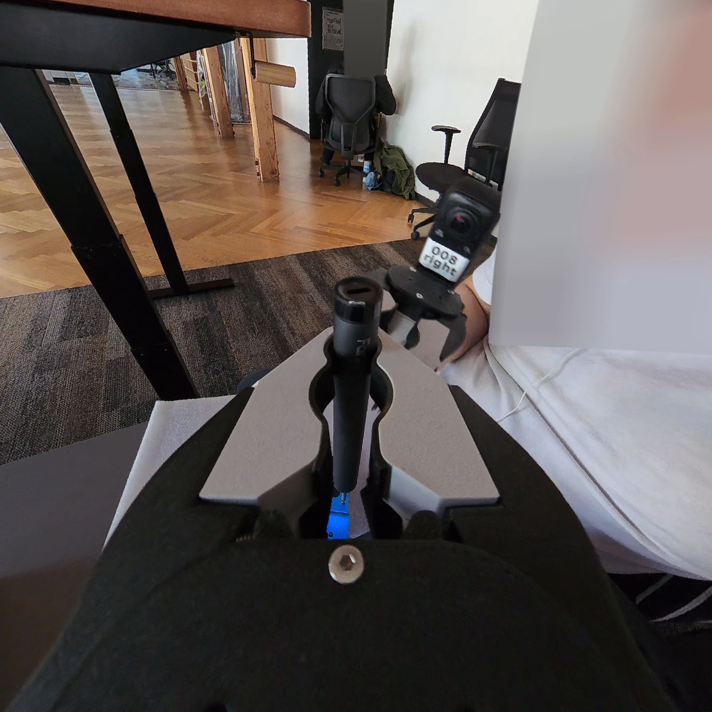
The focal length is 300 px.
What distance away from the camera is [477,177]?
7.838 feet

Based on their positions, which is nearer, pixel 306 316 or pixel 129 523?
pixel 129 523

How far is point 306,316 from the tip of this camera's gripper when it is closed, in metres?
1.50

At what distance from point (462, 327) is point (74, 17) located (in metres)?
0.55

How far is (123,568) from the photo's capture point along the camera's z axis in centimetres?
5.4

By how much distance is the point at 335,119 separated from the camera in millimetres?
3010

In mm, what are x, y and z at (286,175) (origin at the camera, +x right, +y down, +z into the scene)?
(-801, -2090, 3461)

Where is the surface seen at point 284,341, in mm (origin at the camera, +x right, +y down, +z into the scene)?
(-349, -72, 1462)

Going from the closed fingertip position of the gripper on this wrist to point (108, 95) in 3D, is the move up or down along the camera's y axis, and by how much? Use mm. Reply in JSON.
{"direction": "up", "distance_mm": 917}

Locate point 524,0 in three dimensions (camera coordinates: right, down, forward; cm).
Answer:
(106.2, -224.3, 188.7)

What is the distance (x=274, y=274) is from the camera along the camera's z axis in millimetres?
1885

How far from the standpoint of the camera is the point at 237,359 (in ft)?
4.43

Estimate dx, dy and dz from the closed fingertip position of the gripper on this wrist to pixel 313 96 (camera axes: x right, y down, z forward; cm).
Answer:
(-68.6, -418.3, 468.1)

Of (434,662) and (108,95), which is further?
(108,95)

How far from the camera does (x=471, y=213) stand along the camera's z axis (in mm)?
218

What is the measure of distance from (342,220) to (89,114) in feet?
17.16

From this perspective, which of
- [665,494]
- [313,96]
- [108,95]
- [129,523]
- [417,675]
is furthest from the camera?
[313,96]

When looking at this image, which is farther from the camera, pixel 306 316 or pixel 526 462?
pixel 306 316

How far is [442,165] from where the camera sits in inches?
93.68

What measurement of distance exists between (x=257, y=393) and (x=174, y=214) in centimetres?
299.7

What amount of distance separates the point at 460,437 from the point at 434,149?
3491 millimetres

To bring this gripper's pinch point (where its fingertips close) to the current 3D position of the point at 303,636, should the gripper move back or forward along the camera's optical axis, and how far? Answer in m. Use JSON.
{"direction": "back", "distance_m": 0.110}

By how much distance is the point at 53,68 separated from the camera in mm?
361

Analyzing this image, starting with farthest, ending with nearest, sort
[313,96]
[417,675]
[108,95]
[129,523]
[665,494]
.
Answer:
1. [313,96]
2. [108,95]
3. [665,494]
4. [129,523]
5. [417,675]

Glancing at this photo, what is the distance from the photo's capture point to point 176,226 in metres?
2.29

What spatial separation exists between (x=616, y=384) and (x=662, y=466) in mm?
68
